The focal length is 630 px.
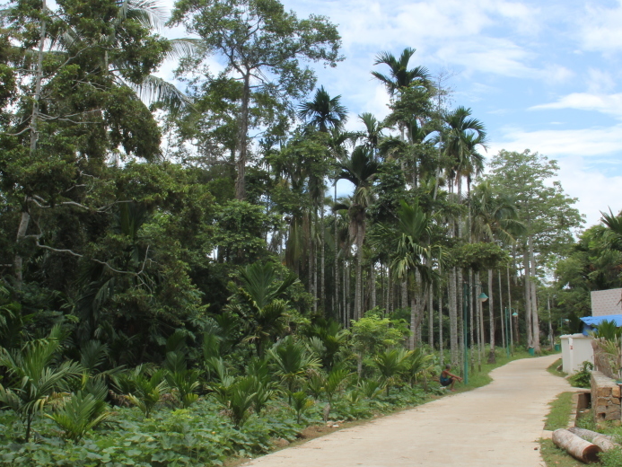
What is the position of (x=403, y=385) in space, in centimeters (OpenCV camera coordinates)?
(247, 409, 1714)

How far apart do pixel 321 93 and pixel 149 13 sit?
36.4 feet

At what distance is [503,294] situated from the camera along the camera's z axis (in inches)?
2412

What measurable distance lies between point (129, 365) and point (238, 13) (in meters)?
16.4

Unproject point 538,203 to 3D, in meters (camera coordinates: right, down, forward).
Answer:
(16.80, -2.21, 48.17)

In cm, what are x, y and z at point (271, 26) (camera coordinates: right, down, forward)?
(-172, -890, 2735)

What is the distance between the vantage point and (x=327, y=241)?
39844 mm

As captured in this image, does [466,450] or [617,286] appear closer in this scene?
[466,450]

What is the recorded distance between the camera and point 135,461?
7095 mm

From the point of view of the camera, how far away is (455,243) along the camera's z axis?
92.4 ft

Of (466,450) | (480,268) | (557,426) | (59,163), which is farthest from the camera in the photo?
(480,268)

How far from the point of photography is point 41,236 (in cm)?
1667

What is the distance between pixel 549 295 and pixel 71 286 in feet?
167

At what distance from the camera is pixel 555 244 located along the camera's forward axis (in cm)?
4952

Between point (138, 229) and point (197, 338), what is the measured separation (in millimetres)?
4013

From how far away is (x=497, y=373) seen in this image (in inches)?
1148

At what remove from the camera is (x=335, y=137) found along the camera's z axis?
3134 cm

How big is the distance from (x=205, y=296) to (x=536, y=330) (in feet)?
110

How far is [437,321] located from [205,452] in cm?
4207

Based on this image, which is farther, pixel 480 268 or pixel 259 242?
pixel 480 268

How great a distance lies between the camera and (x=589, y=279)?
47333mm

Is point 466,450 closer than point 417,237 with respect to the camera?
Yes

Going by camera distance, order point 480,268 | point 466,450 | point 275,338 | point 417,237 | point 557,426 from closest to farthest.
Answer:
point 466,450, point 557,426, point 275,338, point 417,237, point 480,268
